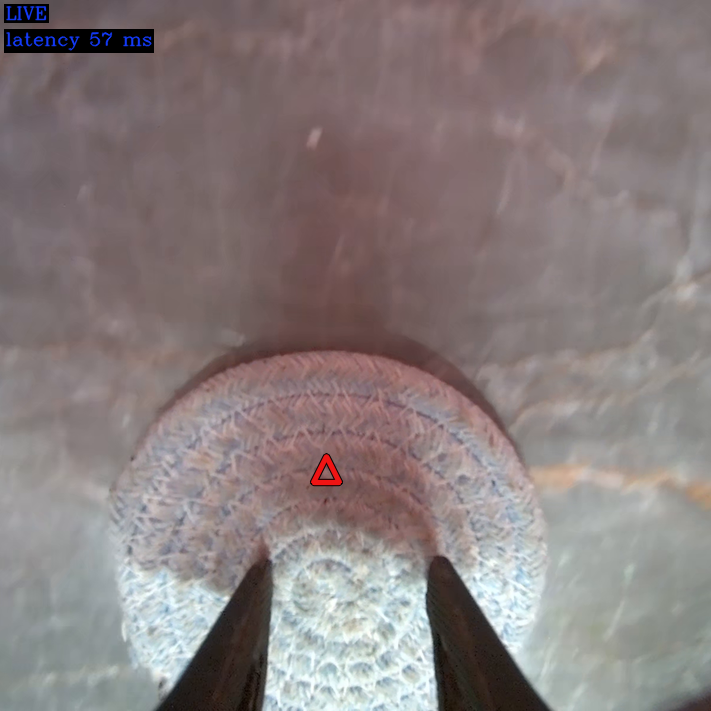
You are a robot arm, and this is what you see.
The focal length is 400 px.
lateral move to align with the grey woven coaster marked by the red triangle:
Left 0.5 cm
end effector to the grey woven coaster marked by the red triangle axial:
0.9 cm
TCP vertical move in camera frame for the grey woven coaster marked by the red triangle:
Up
